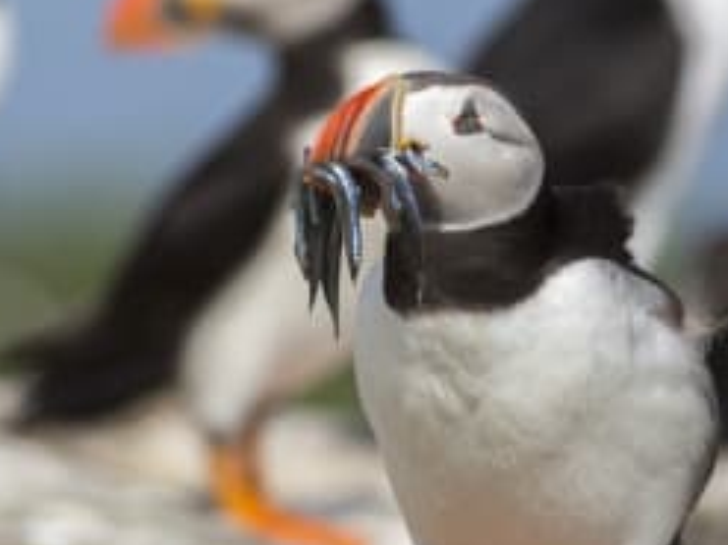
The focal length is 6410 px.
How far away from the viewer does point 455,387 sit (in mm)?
8076

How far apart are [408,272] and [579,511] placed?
0.41 m

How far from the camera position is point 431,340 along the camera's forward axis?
8.05m

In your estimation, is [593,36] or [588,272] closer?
[588,272]

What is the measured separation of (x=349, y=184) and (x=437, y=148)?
27 centimetres

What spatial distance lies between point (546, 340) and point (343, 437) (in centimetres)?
1566

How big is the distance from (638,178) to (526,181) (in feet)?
39.5

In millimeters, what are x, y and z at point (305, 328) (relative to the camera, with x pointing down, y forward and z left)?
(155, 17783, 164)

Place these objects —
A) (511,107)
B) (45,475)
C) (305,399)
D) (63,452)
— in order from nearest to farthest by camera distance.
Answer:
(511,107), (45,475), (63,452), (305,399)

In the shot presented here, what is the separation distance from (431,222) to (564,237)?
29 cm

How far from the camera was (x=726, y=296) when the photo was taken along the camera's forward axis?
2694 centimetres

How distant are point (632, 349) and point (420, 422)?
287 millimetres

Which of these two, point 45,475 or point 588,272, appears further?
point 45,475

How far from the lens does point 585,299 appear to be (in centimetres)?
807

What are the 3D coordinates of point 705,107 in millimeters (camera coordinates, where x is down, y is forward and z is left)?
(-522, 20286, -1081)

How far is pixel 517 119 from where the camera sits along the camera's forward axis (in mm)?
7976

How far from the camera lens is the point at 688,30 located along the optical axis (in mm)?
20252

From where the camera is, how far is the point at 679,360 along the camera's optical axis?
8308mm

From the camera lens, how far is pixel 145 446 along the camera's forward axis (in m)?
23.3

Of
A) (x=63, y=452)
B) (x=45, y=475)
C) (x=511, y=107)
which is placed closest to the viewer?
(x=511, y=107)

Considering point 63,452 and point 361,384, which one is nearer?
point 361,384

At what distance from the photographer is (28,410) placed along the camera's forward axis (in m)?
19.3

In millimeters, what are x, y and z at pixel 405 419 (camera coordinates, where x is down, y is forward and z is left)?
(188, 8192, -53)
